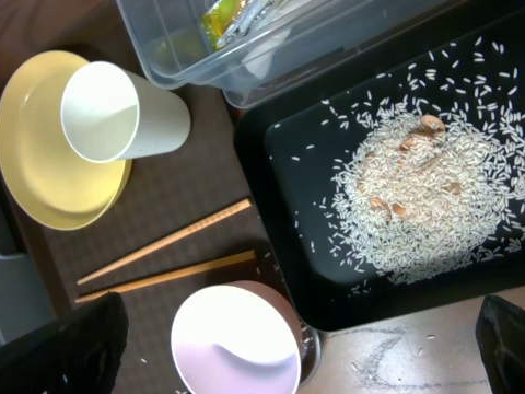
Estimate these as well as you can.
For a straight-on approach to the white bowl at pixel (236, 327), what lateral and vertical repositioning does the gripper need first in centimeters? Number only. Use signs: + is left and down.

+5.9, +18.5

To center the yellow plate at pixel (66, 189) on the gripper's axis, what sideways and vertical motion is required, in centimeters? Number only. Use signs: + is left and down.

+25.9, +8.6

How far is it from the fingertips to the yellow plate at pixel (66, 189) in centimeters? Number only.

39.5

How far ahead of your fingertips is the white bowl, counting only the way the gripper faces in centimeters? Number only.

18.4

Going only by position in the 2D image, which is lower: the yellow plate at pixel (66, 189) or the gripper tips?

the gripper tips

